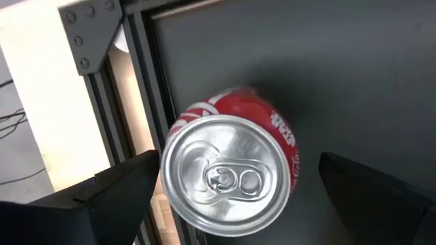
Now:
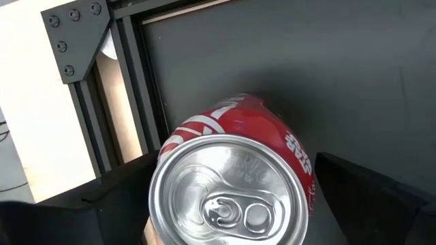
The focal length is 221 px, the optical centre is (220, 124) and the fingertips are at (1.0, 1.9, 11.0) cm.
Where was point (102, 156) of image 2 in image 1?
[115, 141]
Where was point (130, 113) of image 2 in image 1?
[141, 102]
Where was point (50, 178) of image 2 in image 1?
[66, 163]
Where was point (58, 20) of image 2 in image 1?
[74, 16]
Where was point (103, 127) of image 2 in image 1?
[115, 115]
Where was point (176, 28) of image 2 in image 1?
[183, 22]
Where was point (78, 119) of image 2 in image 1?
[93, 108]
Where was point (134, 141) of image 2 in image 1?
[144, 128]
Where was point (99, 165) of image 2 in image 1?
[111, 149]
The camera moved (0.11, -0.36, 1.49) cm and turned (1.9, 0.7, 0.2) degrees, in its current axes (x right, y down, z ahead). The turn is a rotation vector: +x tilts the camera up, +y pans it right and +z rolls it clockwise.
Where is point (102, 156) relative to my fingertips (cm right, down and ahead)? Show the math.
Same point in image 1: (115, 141)
Lens distortion: small
Corrected for the turn = (115, 141) rotated by (-1.9, -0.7, -0.2) degrees = (111, 149)
Shift in x = 111 − 102 = 9 px, too small to triangulate
Estimated depth ≈ 19.7 cm
Right of the camera = (x − centre x) × depth / focal length = (102 − 220) × 19.7 / 221 = -10.5 cm
Down from the camera = (y − centre y) × depth / focal length = (156 − 124) × 19.7 / 221 = 2.9 cm
From the fingertips = (right, down, depth) − fingertips = (-10.5, 2.9, 19.7) − (1.0, 1.9, 11.0) = (-11.5, 1.0, 8.7) cm
If I closed now, would that point be between the fingertips? no
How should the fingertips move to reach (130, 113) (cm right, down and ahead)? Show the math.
Same point in image 1: (141, 102)
Lens distortion: small
Corrected for the turn = (141, 102) rotated by (-1.9, -0.7, -0.2) degrees = (138, 110)
Shift in x = 138 − 130 = 8 px, too small to triangulate
Estimated depth ≈ 19.9 cm
Right of the camera = (x − centre x) × depth / focal length = (130 − 220) × 19.9 / 221 = -8.1 cm
Down from the camera = (y − centre y) × depth / focal length = (113 − 124) × 19.9 / 221 = -1.0 cm
From the fingertips = (right, down, depth) − fingertips = (-8.1, -1.0, 19.9) − (1.0, 1.9, 11.0) = (-9.1, -2.9, 8.9) cm
If I closed now, would that point be between the fingertips? no
